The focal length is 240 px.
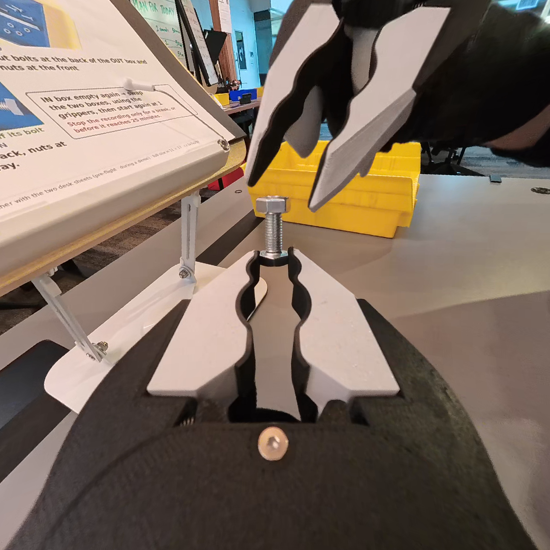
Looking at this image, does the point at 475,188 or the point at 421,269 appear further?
the point at 475,188

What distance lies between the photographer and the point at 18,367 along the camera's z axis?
26.5 cm

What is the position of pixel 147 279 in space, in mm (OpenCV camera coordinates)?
(-196, 7, 371)

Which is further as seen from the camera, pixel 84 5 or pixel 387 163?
pixel 387 163

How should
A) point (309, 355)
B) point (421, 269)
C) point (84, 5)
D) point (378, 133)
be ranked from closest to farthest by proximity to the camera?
point (309, 355), point (378, 133), point (84, 5), point (421, 269)

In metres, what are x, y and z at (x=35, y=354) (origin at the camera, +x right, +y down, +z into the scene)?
(-0.276, 0.091, 0.277)

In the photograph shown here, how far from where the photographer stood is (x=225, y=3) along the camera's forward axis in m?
3.328

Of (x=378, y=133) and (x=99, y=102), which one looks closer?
(x=378, y=133)

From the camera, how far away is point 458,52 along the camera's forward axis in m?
0.105

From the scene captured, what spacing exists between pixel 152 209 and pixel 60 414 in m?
0.210

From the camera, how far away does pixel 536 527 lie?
14.5 cm

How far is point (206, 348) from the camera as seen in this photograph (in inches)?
2.91

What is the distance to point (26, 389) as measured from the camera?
0.243 meters

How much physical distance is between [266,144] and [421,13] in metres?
0.089

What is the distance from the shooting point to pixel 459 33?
103 millimetres

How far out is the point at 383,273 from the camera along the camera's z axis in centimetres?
33.7

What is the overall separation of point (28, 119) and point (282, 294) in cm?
26.6

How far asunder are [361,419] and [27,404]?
1.059 ft

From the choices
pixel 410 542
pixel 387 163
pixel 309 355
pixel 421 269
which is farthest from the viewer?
pixel 387 163

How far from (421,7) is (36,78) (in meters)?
0.237

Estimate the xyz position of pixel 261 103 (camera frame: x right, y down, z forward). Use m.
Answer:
(-0.007, -0.093, 0.131)

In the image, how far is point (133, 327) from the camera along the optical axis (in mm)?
288
